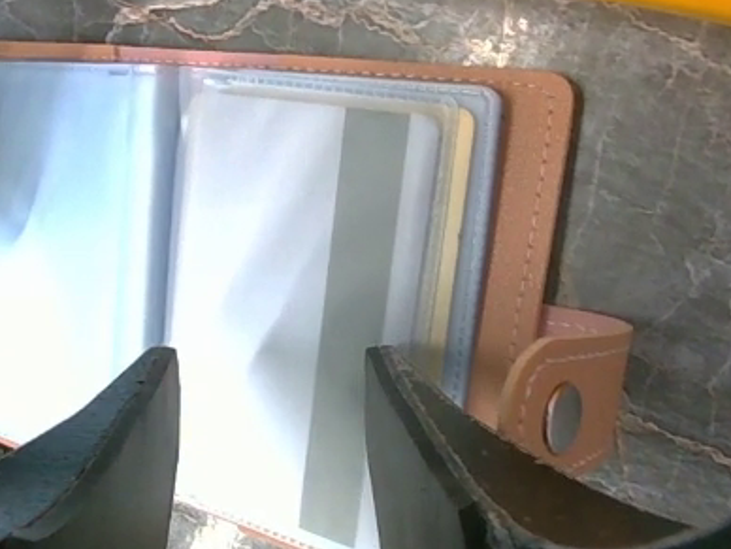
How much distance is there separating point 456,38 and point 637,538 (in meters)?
0.10

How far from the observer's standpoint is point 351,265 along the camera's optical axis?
160 millimetres

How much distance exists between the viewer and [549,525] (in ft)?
0.24

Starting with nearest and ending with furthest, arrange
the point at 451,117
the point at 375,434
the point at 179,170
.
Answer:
the point at 375,434, the point at 451,117, the point at 179,170

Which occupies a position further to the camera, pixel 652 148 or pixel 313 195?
pixel 313 195

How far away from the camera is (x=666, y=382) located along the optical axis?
145 mm

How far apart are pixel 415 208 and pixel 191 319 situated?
0.06 meters

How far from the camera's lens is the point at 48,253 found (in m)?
0.19

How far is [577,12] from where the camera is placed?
143 mm

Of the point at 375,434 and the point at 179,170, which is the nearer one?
the point at 375,434

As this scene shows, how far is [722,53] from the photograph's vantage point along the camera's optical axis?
135mm

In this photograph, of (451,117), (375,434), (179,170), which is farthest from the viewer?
(179,170)

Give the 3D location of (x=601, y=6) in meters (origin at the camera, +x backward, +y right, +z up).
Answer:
(-0.141, 0.039, 0.045)

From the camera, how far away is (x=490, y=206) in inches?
5.90

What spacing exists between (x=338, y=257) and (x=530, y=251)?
3.7 cm

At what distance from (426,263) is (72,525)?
95 mm

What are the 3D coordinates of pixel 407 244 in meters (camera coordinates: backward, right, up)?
(-0.155, 0.007, 0.006)

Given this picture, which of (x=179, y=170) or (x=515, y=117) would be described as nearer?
(x=515, y=117)

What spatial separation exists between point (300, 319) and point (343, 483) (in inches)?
1.34

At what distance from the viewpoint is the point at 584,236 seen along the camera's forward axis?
0.15 metres

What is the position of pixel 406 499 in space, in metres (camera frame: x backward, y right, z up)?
(-0.100, 0.005, -0.027)

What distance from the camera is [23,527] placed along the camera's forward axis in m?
0.07

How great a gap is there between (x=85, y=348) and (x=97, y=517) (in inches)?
4.72
